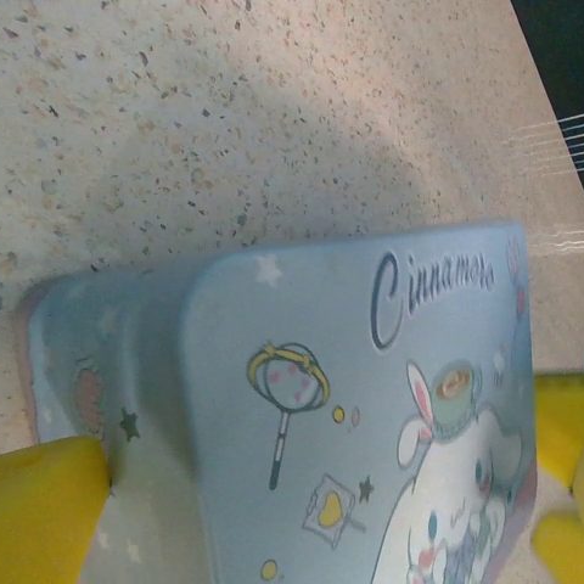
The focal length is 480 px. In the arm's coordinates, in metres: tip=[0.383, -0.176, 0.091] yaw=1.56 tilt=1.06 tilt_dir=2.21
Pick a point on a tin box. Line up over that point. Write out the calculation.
Tin box: at (346, 402)
Going straight down, the gripper lands at: (329, 463)
Offset right in the picture ~ 0.005 m
Offset up in the picture ~ 0.012 m
Picture right, in the arm's axes = (cos(yaw), sin(yaw)) = (cos(1.56), sin(1.56)) = (0.011, 1.000)
Picture up, in the arm's axes = (-sin(yaw), cos(yaw)) = (-1.000, 0.011)
Move = offset right * picture right + offset up * picture up = 0.005 * (0.011, 1.000) + 0.012 * (-1.000, 0.011) = (-0.012, 0.005) m
Target = tip + move = (0.383, -0.176) + (-0.012, 0.005) = (0.371, -0.171) m
Distance to move = sqrt((-0.012)**2 + 0.005**2) = 0.013 m
Lined up to begin with (within 0.02 m)? 0.013 < 0.02, so yes
